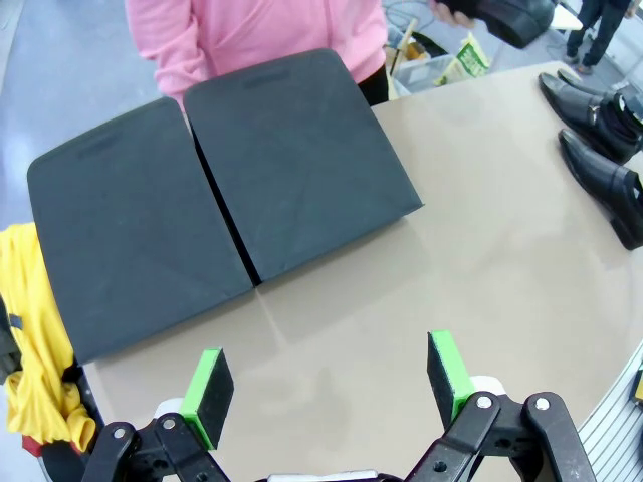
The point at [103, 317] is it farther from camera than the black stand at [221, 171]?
no
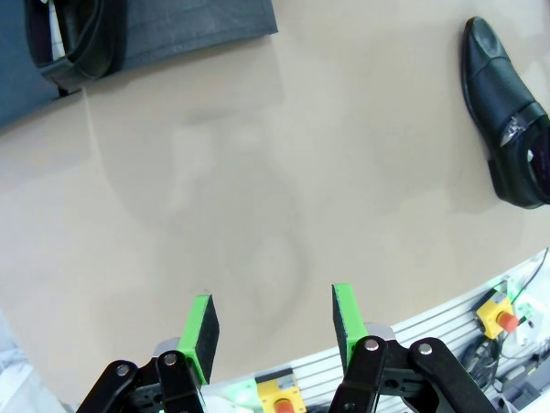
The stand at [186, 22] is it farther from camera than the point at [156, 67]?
no
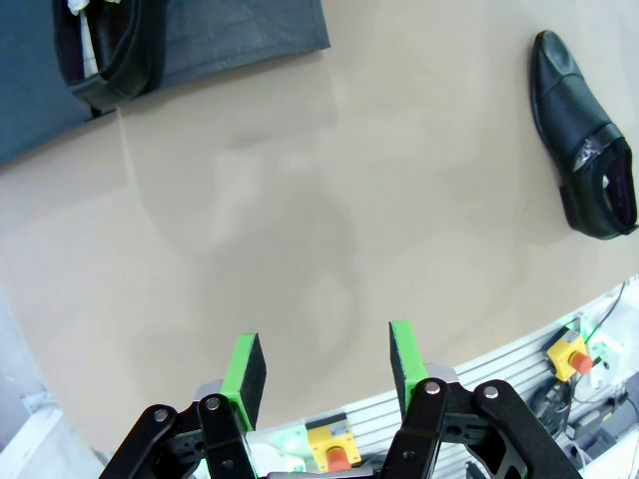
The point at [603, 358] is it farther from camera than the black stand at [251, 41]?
yes
